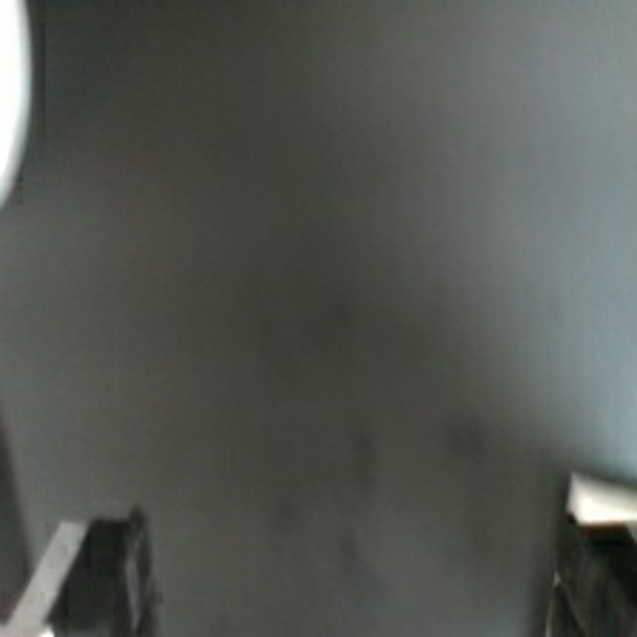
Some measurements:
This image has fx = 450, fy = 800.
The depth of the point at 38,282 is 182 millimeters.
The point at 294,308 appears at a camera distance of 181 millimeters.
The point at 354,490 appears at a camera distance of 191 millimeters.
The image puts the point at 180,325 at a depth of 183 millimeters.
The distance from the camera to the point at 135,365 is 186 millimeters.
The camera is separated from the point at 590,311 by 177 millimeters.
